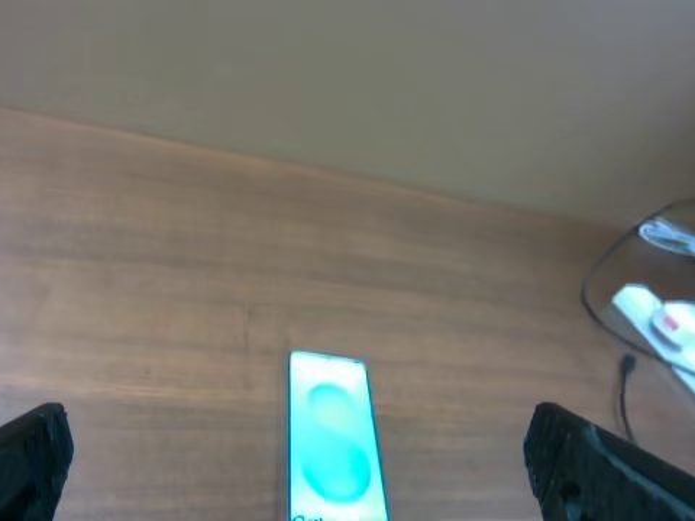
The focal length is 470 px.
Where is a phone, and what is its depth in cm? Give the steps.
Pixel: (335, 460)
Edges: (288, 435), (375, 435)
Size in pixels = 375 - 288 = 87 px
Physical size: about 6.7 cm
Depth = focal length * physical size / size in pixels = 470 * 6.7 / 87 = 36.2 cm
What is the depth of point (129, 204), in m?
0.482
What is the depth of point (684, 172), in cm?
76.1
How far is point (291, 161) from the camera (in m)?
0.651
